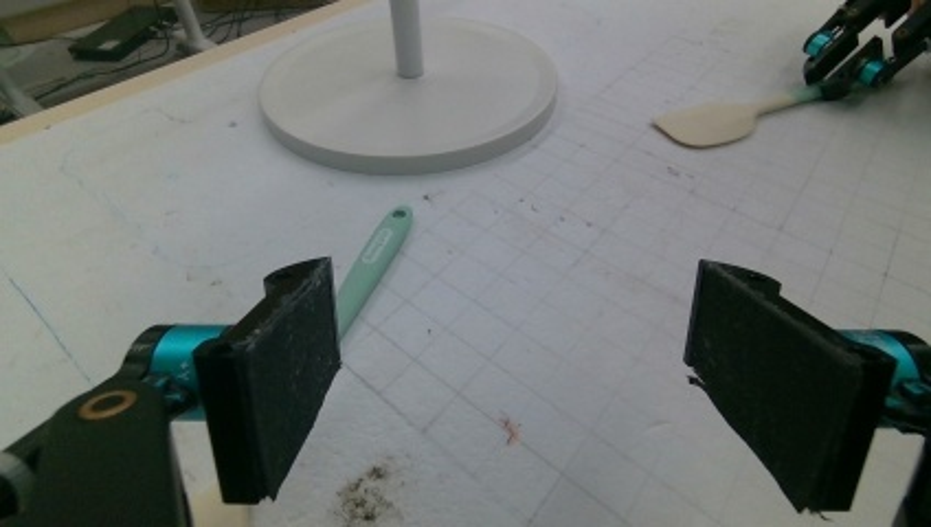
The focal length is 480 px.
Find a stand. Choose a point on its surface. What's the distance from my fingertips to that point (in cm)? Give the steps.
Where the fingertips would meet: pixel (506, 293), depth ~ 11.4 cm
Stand: pixel (411, 93), depth ~ 32.1 cm
Ahead = object depth - fingertip depth = 32.1 - 11.4 = 20.7 cm
Right of the fingertips ~ -4.6 cm
Down from the fingertips ~ -12.2 cm
Total distance = sqrt(ahead**2 + right**2 + down**2) = sqrt(20.7**2 + (-4.6)**2 + (-12.2)**2) = 24.5 cm
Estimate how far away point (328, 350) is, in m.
0.097
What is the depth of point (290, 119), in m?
0.299
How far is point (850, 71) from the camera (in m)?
0.320
